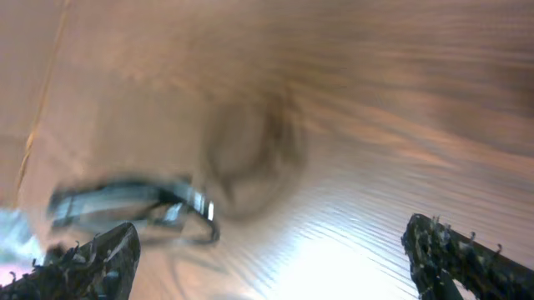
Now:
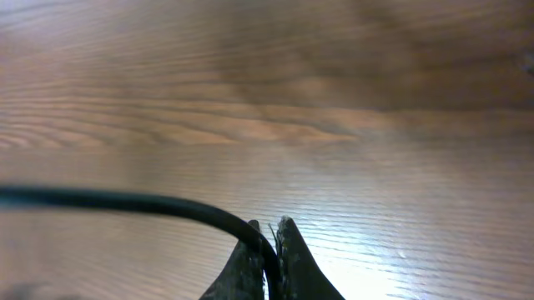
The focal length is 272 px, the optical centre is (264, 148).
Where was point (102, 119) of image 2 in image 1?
[209, 76]
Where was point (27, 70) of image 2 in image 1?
[155, 15]
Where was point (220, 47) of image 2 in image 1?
[341, 38]
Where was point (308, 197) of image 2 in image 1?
[386, 208]
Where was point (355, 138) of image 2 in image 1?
[458, 169]
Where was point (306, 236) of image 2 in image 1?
[372, 242]
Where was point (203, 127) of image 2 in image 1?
[300, 110]
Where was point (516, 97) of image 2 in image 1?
out of view
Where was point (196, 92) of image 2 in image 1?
[303, 75]
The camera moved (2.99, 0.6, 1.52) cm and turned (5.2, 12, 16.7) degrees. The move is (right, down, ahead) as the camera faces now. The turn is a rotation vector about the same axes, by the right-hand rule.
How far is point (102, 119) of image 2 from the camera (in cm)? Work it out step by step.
Match in image 1: (209, 76)
Lens distortion: small
With the camera's turn undone = (209, 76) rotated by (-5.2, -12, -16.7) degrees = (132, 126)
Parallax in x = 132 − 102 = 30 px
Pixels from centre = 132 − 264 = -132 px
Depth = (focal length × move right − pixels from centre × move ahead) / parallax = (272 × 2.99 − (-132) × 1.52) / 30 = (813.28 − (-200.64)) / 30 = 1013.92 / 30 = 33.8 cm
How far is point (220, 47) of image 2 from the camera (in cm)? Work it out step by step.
Match in image 1: (341, 38)
Lens distortion: small
With the camera's turn undone = (341, 38) rotated by (-5.2, -12, -16.7) degrees = (252, 59)
Parallax in x = 252 − 220 = 32 px
Pixels from centre = 252 − 264 = -12 px
Depth = (focal length × move right − pixels from centre × move ahead) / parallax = (272 × 2.99 − (-12) × 1.52) / 32 = (813.28 − (-18.24)) / 32 = 831.52 / 32 = 26.0 cm
